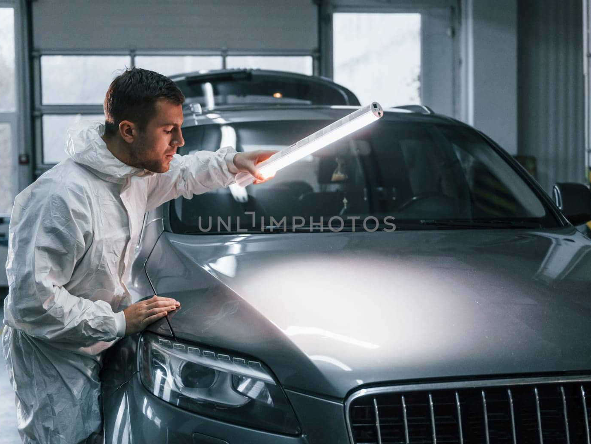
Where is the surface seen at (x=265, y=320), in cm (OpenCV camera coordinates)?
(-7, 23, 164)

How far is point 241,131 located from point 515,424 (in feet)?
5.33

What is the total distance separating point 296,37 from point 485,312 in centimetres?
726

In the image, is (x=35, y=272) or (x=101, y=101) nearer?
(x=35, y=272)

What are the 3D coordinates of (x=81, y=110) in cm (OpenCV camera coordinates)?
(-252, -131, 821)

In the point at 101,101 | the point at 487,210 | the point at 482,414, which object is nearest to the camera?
the point at 482,414

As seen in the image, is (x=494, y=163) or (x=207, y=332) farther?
(x=494, y=163)

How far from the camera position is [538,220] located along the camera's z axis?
2537mm

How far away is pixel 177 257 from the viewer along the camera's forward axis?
2.09 m

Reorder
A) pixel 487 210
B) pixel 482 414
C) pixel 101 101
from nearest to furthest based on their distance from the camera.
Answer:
pixel 482 414 < pixel 487 210 < pixel 101 101

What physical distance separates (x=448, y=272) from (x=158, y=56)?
711 cm

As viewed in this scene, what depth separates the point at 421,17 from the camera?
8.98m

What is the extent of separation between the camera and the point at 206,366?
1640 mm

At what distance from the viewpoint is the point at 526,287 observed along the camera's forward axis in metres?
1.83

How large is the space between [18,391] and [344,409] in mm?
986

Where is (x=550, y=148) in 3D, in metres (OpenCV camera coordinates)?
(3.41, -0.98, 9.34)

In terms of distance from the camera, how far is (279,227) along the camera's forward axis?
2336 mm

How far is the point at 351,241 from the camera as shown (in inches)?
87.1

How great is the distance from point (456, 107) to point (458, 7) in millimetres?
1285

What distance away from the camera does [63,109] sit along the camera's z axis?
8242 millimetres

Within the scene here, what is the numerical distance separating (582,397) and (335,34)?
301 inches

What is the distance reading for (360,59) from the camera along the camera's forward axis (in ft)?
28.6

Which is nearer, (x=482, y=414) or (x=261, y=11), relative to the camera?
(x=482, y=414)
